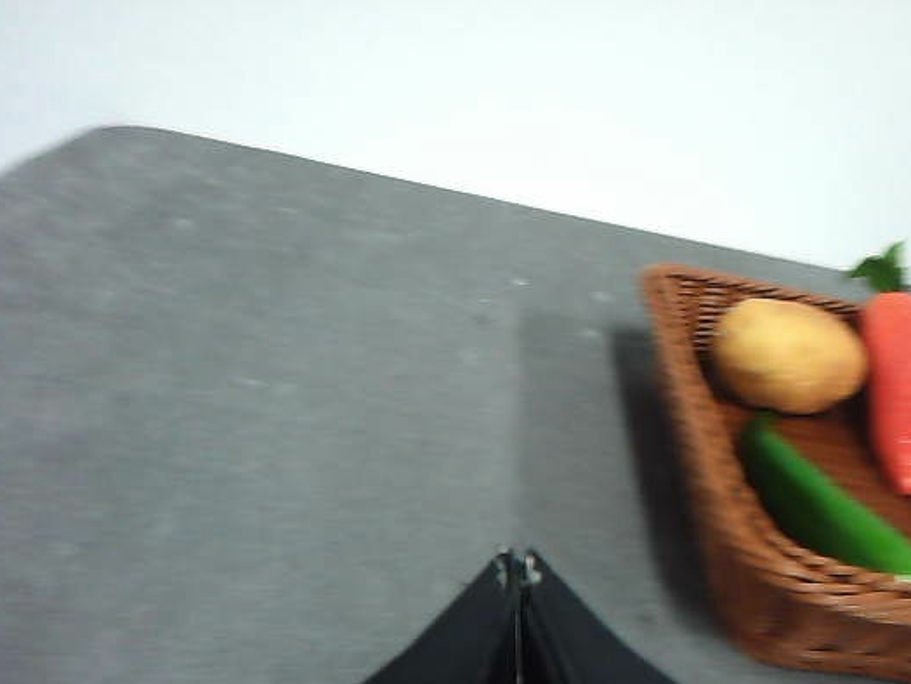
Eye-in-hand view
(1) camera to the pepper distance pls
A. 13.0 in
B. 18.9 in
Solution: A
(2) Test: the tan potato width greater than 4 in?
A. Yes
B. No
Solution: B
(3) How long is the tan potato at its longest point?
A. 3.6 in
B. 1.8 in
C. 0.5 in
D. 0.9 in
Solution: A
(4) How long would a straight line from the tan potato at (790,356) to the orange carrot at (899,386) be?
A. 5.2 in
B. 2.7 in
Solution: B
